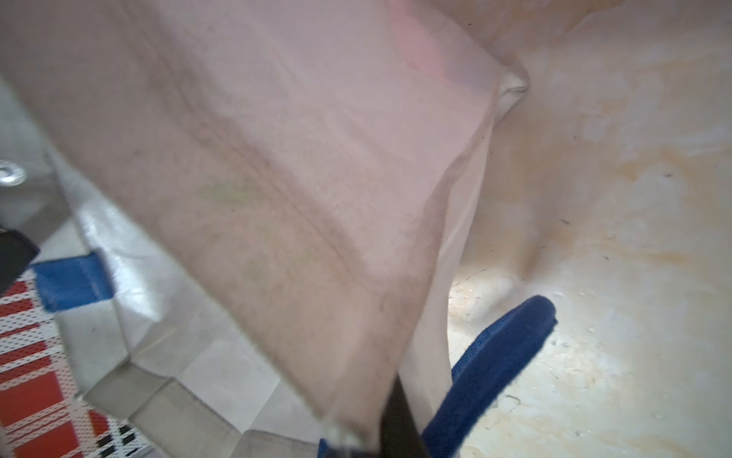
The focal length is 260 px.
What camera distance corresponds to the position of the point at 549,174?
19.7 cm

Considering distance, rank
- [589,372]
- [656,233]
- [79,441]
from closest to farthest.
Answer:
[656,233] → [589,372] → [79,441]

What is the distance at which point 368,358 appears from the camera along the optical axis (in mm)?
78

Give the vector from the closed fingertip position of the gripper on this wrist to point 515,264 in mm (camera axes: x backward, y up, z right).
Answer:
(-126, 20, 129)

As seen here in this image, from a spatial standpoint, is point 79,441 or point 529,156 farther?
point 79,441

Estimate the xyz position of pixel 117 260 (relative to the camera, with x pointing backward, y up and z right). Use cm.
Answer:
(-19.5, -2.4, -18.8)

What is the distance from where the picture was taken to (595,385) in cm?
20.0

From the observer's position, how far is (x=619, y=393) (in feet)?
0.63

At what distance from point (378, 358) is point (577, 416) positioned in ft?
0.80

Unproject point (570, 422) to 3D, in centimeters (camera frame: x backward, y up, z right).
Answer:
(-21.4, -15.3, 17.2)

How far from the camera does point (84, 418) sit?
533mm

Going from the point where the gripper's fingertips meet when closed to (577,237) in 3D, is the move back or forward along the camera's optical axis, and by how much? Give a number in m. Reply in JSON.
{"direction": "forward", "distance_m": 0.098}

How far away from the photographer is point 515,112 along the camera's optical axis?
0.20 metres

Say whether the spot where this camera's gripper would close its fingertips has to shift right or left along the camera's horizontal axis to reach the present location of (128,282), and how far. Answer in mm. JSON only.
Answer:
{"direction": "left", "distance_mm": 187}

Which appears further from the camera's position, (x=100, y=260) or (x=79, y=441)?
(x=79, y=441)

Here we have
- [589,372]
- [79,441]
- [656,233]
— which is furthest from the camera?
[79,441]

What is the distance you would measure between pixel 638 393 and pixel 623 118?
0.18m

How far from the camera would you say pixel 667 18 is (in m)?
0.15

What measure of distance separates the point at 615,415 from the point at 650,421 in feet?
0.06

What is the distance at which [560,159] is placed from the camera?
192 mm

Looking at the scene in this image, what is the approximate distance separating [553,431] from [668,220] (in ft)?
0.60

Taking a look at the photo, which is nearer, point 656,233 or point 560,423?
point 656,233

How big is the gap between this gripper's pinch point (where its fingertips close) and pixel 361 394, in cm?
2.3

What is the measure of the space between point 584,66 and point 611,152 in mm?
59

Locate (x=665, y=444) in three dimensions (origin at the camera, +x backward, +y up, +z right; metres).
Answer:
(-0.181, -0.143, 0.212)

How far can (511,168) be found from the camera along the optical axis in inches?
8.33

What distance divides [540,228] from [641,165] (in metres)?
0.07
